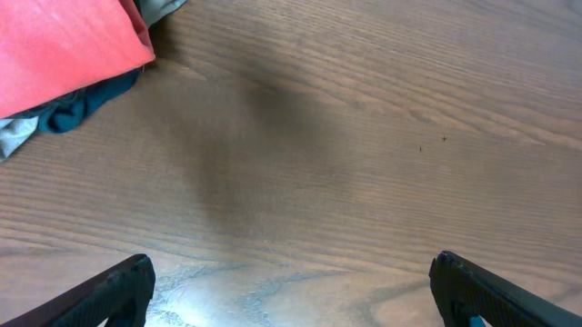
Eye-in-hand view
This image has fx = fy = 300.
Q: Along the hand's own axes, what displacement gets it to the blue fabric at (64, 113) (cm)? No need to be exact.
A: Approximately 20 cm to the left, 0 cm up and 17 cm forward.
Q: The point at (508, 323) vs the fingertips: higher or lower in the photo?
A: In the photo, the point at (508, 323) appears lower than the fingertips.
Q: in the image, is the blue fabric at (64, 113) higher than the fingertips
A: Yes.
